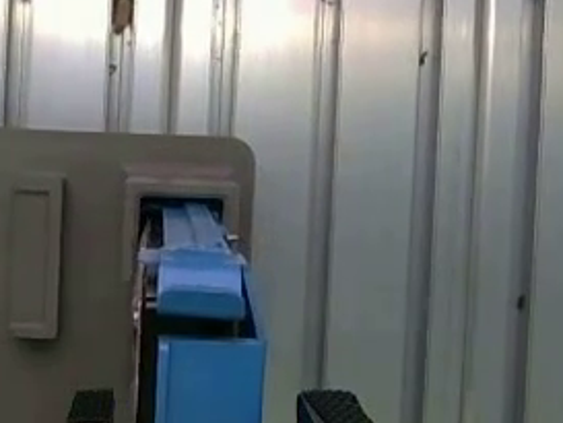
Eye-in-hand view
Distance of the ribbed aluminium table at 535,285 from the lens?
The depth is 34.4 cm.
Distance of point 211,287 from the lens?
The depth is 15.5 cm.
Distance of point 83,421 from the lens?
The depth is 14.1 cm.
